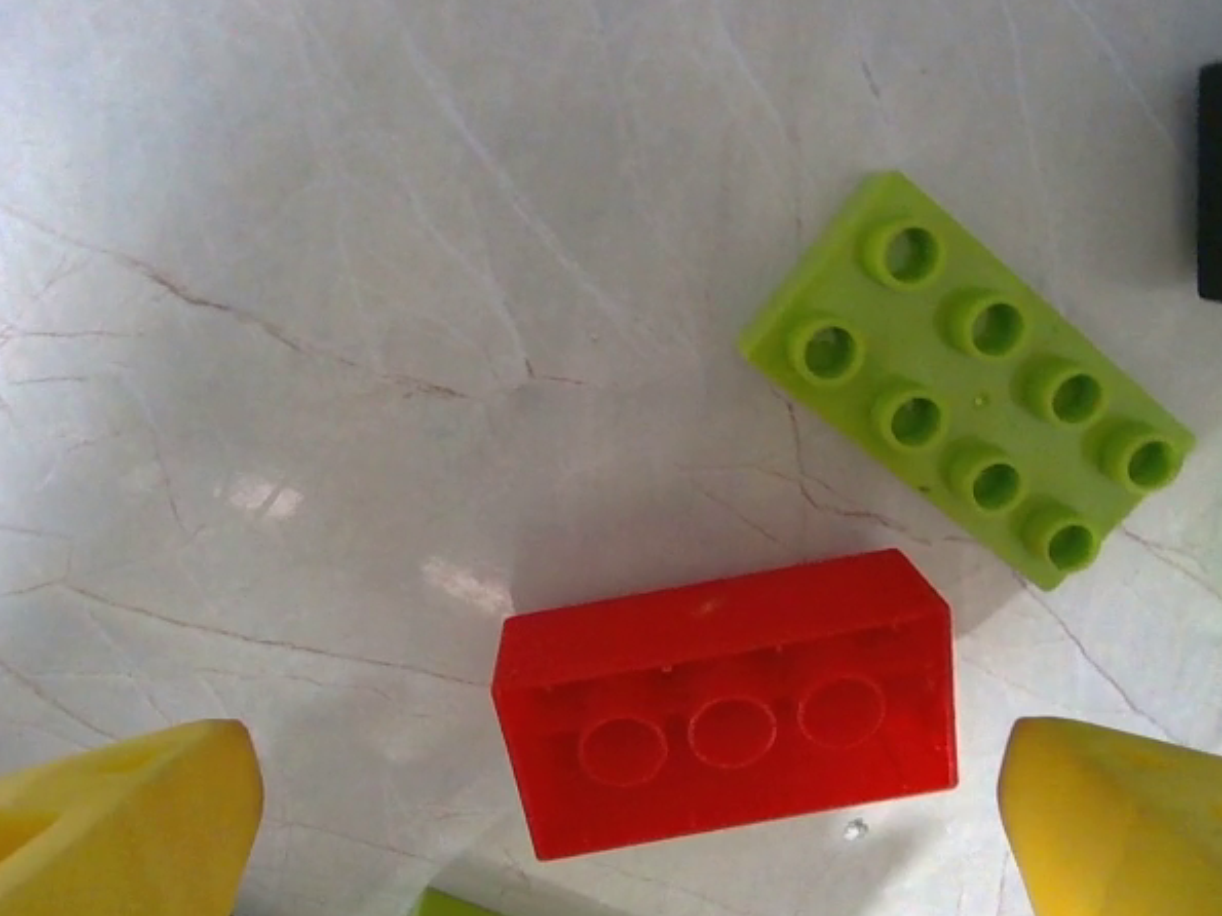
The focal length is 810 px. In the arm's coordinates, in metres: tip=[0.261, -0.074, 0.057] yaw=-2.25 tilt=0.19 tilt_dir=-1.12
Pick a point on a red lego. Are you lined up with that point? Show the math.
Red lego: at (726, 734)
Going straight down, the gripper lands at: (613, 664)
Offset right in the image ≈ 0.017 m
Offset up in the image ≈ -0.011 m
Image right, in the arm's axes = (cos(yaw), sin(yaw)) = (cos(-2.25), sin(-2.25)) = (-0.628, -0.778)
Image up, in the arm's axes = (-sin(yaw), cos(yaw)) = (0.778, -0.628)
Move = offset right × image right + offset up × image up = 0.017 × (-0.628, -0.778) + (-0.011) × (0.778, -0.628) = (-0.019, -0.006) m
Target = tip + move = (0.261, -0.074) + (-0.019, -0.006) = (0.242, -0.080) m
Distance to move = √((-0.019)² + (-0.006)²) = 0.01992 m
Lined up (within 0.02 m)? 0.01992 < 0.02, so yes
